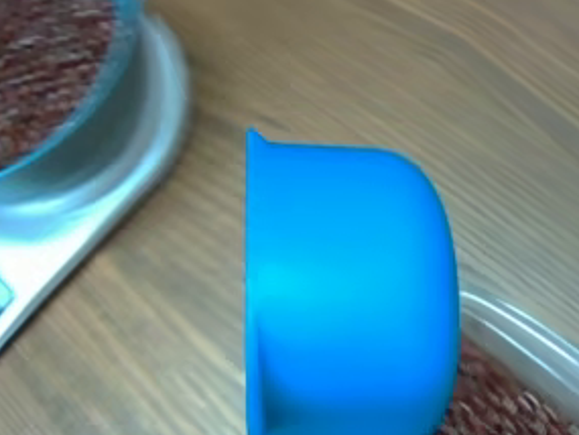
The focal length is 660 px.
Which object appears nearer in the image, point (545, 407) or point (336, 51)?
point (545, 407)

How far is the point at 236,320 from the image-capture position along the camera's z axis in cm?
34.8

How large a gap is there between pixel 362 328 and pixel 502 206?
0.893 ft

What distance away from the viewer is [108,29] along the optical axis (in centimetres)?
35.8

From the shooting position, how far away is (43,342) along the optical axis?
1.186ft

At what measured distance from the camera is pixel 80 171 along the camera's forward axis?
1.063ft

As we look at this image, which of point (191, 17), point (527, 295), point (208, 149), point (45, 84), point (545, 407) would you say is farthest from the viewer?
point (191, 17)

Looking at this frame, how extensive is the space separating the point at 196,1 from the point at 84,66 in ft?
0.327

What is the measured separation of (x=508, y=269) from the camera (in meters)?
0.336

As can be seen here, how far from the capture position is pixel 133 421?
339 millimetres

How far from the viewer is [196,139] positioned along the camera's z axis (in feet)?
1.272

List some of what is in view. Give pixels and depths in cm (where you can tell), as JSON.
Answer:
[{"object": "small blue scoop", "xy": [350, 301]}, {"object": "scale", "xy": [7, 240], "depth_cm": 36.0}]

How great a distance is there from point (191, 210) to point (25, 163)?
11.3 cm

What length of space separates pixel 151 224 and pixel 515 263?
0.198 metres

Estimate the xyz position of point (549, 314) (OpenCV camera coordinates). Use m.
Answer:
(0.129, 0.048, 0.326)

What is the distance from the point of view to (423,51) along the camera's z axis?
1.259 feet

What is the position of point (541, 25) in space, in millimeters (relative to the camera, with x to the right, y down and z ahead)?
(141, -107, 378)
